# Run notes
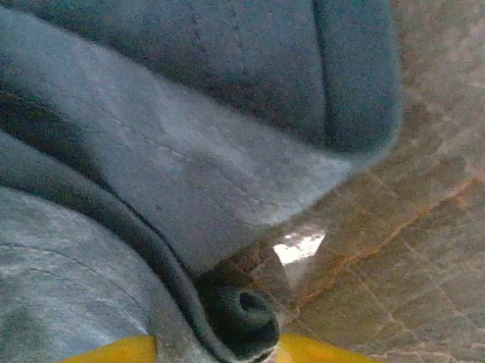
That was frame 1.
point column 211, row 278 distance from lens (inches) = 3.7
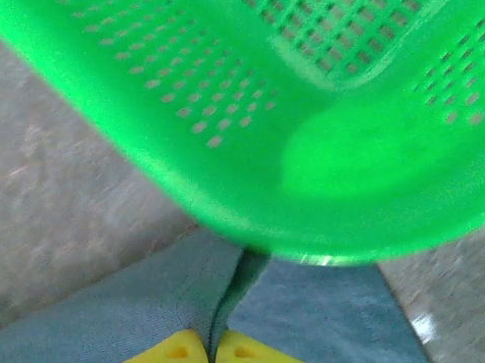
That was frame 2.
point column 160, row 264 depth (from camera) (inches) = 9.3
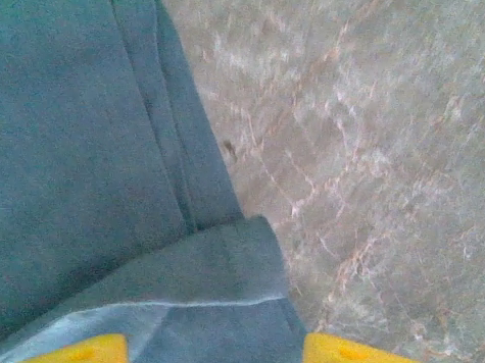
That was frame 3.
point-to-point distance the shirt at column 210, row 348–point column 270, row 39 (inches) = 4.9
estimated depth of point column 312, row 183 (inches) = 6.6
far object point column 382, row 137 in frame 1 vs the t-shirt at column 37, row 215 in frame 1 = t-shirt at column 37, row 215 in frame 1
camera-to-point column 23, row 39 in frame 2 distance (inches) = 4.9
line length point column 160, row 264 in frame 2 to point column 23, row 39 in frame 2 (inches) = 5.9
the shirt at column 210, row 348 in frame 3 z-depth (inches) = 6.3
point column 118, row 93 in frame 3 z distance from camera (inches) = 5.3
